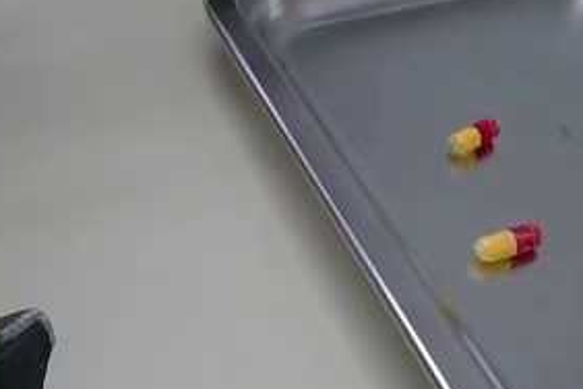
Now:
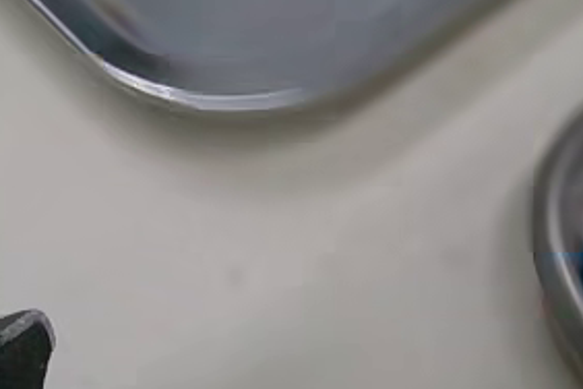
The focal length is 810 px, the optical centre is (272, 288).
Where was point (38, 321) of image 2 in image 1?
on the gripper
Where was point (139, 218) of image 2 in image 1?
out of view
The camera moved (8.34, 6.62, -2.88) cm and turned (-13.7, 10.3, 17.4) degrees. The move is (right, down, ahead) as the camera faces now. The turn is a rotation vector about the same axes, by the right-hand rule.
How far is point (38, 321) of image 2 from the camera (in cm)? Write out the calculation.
Same point in image 1: it moves with the camera, so can't triangulate
Depth: about 10.1 cm
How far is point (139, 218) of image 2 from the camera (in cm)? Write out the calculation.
Same point in image 1: out of view, so can't triangulate
Depth: about 19.9 cm
